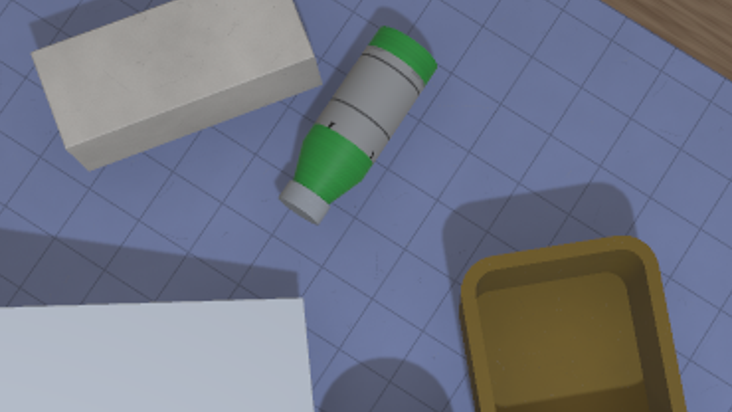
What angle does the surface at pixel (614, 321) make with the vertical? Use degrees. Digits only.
90
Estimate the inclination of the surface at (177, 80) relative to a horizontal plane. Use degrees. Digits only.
0
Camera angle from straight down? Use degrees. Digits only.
14
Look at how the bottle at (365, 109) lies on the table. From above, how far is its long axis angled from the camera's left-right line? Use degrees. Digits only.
57
